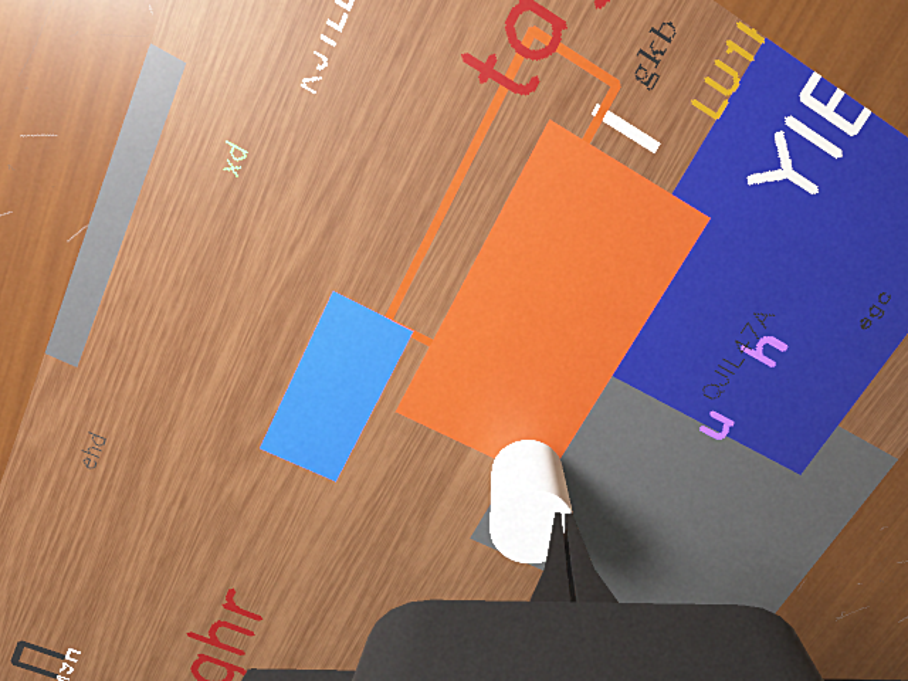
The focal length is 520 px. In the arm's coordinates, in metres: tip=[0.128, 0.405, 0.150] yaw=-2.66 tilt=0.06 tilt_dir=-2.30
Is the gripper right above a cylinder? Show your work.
Cylinder: at (527, 500)
Spot straight below the gripper: (543, 423)
Gap right in the picture ≈ -0.008 m
Gap up in the picture ≈ -0.011 m
Picture right, in the arm's axes = (cos(yaw), sin(yaw)) = (cos(-2.66), sin(-2.66)) = (-0.886, -0.463)
Picture up, in the arm's axes = (-sin(yaw), cos(yaw)) = (0.463, -0.886)
Move = gap right × picture right + gap up × picture up = -0.008 × (-0.886, -0.463) + (-0.011) × (0.463, -0.886) = (0.002, 0.013) m
Target = tip + move = (0.128, 0.405) + (0.002, 0.013) = (0.130, 0.418) m
Length of the move = √(0.002² + 0.013²) = 0.013 m
Lined up (within 0.02 m)? 0.013 < 0.02, so yes
